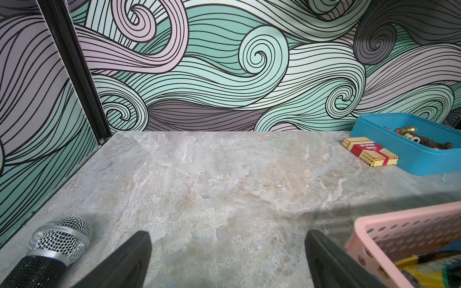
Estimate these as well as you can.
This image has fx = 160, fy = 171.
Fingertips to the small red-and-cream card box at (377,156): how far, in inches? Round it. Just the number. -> 17
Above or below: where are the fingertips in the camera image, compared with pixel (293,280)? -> above
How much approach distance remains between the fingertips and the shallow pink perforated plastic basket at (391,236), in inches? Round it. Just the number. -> 2
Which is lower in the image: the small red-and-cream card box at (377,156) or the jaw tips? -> the jaw tips
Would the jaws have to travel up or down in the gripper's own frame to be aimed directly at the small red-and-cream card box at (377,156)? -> down
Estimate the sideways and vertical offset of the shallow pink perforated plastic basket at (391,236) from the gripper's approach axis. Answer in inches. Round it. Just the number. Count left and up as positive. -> [-7, -3]
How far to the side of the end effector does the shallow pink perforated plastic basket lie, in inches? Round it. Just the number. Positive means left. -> -7
